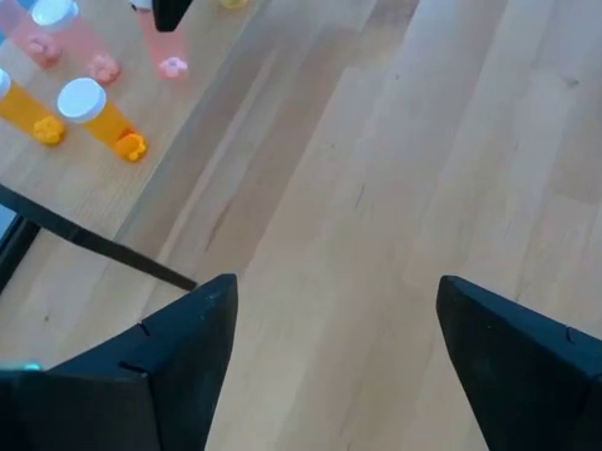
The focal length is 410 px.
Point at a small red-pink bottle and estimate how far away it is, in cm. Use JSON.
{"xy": [64, 26], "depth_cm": 25.9}
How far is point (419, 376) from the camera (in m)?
0.352
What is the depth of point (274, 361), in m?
0.374
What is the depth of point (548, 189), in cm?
38.5
